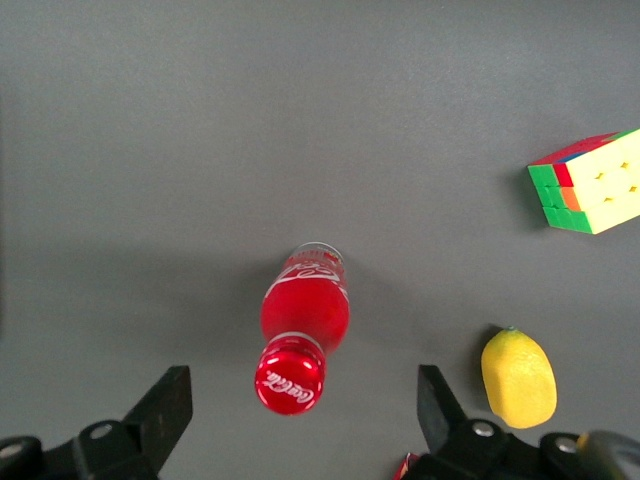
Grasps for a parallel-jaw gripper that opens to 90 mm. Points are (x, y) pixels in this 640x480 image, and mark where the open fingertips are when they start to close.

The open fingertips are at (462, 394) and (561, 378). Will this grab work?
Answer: Yes

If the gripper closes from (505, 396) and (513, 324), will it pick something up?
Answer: No

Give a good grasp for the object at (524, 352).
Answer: [[467, 381], [554, 370]]

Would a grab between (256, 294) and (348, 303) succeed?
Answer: No

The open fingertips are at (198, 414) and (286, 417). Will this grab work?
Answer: No

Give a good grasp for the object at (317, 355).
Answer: [[241, 343], [345, 361]]

